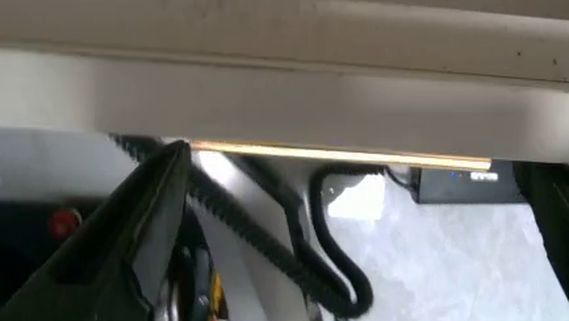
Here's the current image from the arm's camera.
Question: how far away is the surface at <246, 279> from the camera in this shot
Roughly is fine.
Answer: 43 cm.

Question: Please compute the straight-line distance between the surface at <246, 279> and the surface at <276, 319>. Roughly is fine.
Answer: 6 cm.

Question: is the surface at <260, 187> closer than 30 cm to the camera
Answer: No.

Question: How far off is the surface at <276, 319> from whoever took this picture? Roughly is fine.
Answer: 45 cm.

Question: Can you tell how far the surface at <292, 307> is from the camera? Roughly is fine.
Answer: 46 cm.

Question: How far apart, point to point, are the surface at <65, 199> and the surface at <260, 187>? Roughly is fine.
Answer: 18 cm.

